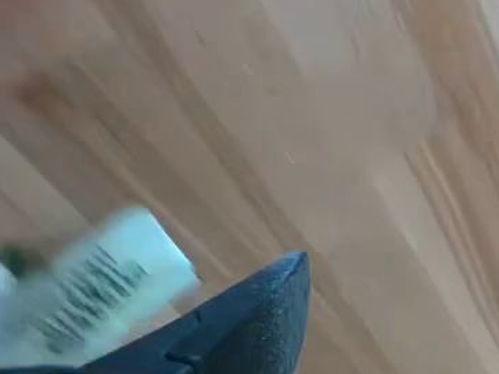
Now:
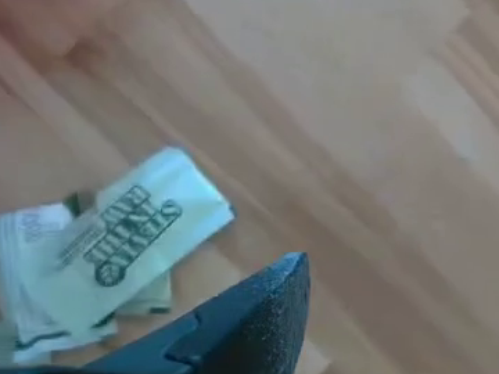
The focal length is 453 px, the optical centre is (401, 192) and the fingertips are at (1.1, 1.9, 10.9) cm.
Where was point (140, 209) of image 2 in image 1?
[101, 272]
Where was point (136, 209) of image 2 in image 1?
[96, 273]
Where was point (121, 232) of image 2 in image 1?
[81, 296]
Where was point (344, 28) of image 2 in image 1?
[333, 116]
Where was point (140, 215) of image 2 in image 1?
[101, 278]
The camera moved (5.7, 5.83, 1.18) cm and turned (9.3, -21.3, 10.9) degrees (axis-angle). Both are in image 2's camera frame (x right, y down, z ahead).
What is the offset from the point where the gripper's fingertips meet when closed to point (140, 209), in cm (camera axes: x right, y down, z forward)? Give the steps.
In image 1: (101, 272)
Lens distortion: small
With the camera's turn undone = (101, 272) rotated by (-9.3, 21.3, -10.9) degrees = (318, 369)
Parallax in x = 318 − 140 = 178 px
Pixels from centre = 318 − 401 = -83 px
Depth = (focal length × move right − pixels from centre × move ahead) ÷ parallax = (453 × 5.7 − (-83) × 1.18) ÷ 178 = (2582.1 − (-97.94)) ÷ 178 = 2680.04 ÷ 178 = 15.1 cm
Right of the camera = (x − centre x) × depth ÷ focal length = (140 − 401) × 15.1 ÷ 453 = -8.7 cm
Down from the camera = (y − centre y) × depth ÷ focal length = (209 − 192) × 15.1 ÷ 453 = 0.6 cm
From the fingertips = (right, down, depth) − fingertips = (-8.7, 0.6, 15.1) − (1.1, 1.9, 10.9) = (-9.8, -1.3, 4.2) cm
If I closed now, would that point be between the fingertips? no
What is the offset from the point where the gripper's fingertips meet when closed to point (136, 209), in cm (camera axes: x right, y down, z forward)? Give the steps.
In image 1: (96, 273)
Lens distortion: small
With the camera's turn undone = (96, 273) rotated by (-9.3, 21.3, -10.9) degrees = (314, 370)
Parallax in x = 314 − 136 = 178 px
Pixels from centre = 314 − 401 = -87 px
Depth = (focal length × move right − pixels from centre × move ahead) ÷ parallax = (453 × 5.7 − (-87) × 1.18) ÷ 178 = (2582.1 − (-102.66)) ÷ 178 = 2684.76 ÷ 178 = 15.1 cm
Right of the camera = (x − centre x) × depth ÷ focal length = (136 − 401) × 15.1 ÷ 453 = -8.8 cm
Down from the camera = (y − centre y) × depth ÷ focal length = (209 − 192) × 15.1 ÷ 453 = 0.6 cm
From the fingertips = (right, down, depth) − fingertips = (-8.8, 0.6, 15.1) − (1.1, 1.9, 10.9) = (-9.9, -1.3, 4.2) cm
If I closed now, would that point be between the fingertips? no
